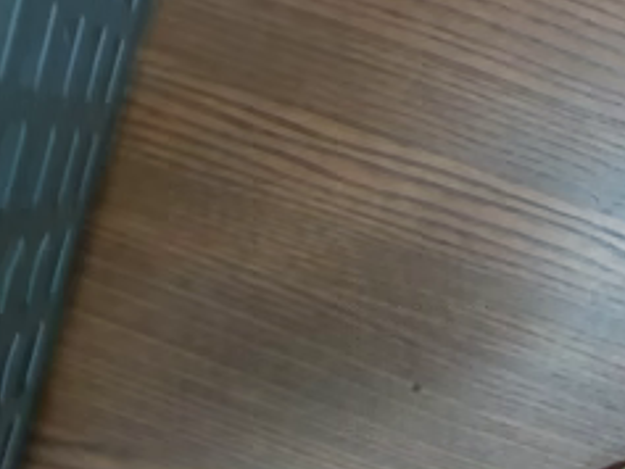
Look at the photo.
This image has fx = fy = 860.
The spot at pixel x=597, y=90 has a depth from the camera of 0.351 metres.
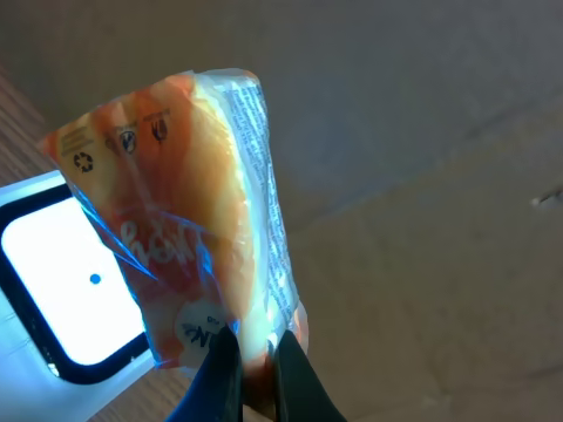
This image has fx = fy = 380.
The spot at pixel x=482, y=320 has a depth from the camera of 0.218 metres.
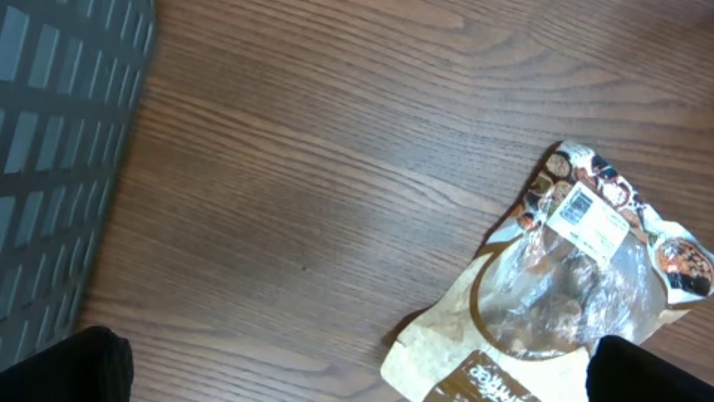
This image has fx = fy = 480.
The spot at pixel x=429, y=115 has a depth from the camera of 0.368 metres.
